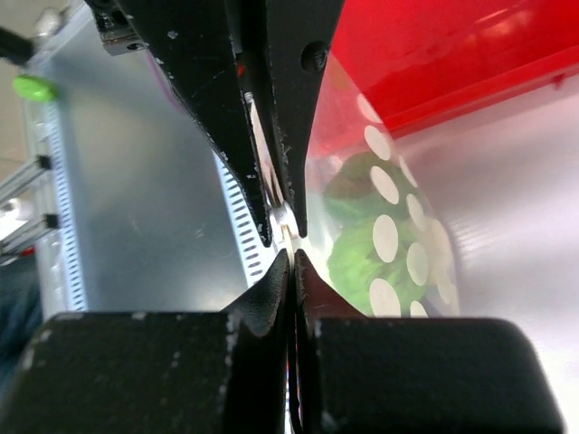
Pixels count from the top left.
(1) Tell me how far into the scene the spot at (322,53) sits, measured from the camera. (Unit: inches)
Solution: About 3.9 inches.
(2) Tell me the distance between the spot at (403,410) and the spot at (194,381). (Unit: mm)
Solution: About 18 millimeters.
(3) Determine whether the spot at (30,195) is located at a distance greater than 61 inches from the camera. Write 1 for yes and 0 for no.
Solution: 0
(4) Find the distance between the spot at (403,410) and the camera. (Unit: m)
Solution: About 0.029 meters.
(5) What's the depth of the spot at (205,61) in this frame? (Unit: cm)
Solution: About 8.9 centimeters.
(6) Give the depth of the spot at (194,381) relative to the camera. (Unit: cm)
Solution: About 3.1 centimeters.
